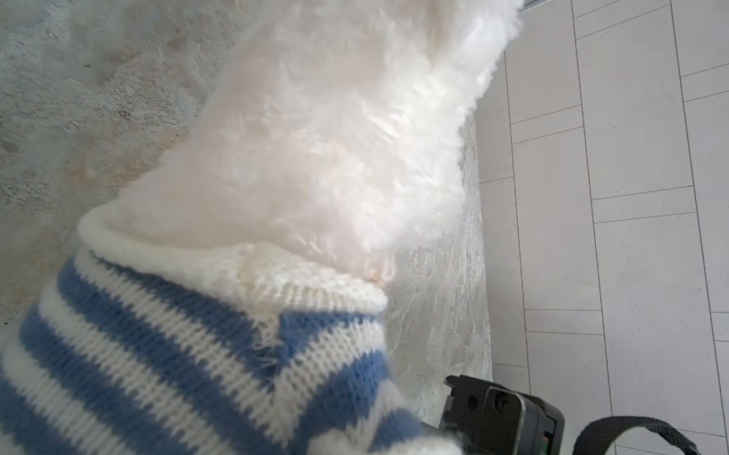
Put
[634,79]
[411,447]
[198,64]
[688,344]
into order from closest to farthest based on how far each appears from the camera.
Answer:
[411,447]
[198,64]
[688,344]
[634,79]

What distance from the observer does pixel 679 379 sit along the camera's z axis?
555 mm

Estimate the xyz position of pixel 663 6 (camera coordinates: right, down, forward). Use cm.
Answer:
(47.7, -32.9, 60.5)

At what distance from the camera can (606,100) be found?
64.1cm

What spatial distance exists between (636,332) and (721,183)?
23.8cm

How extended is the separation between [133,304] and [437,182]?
8.3 centimetres

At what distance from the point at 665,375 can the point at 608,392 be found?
84mm

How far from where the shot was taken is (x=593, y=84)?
65.4 centimetres

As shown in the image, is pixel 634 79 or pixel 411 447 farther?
pixel 634 79

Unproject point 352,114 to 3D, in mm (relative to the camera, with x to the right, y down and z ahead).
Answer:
(-4, -28, 98)

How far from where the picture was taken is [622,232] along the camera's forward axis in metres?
0.613

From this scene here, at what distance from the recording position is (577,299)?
642 mm

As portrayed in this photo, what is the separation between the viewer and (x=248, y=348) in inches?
3.25

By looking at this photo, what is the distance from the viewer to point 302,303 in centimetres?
8.5

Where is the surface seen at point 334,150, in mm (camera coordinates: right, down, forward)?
(-8, -18, 97)

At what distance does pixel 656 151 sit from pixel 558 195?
0.151 m

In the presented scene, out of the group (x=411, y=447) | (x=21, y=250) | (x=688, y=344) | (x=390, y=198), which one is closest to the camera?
(x=411, y=447)

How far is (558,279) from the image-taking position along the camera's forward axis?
663 millimetres

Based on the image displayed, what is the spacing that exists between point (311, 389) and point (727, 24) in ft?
2.590

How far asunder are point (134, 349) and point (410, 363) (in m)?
0.399

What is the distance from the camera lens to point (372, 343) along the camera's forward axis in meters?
0.087

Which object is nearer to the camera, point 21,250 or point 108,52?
point 21,250

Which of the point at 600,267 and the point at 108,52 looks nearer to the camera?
the point at 108,52
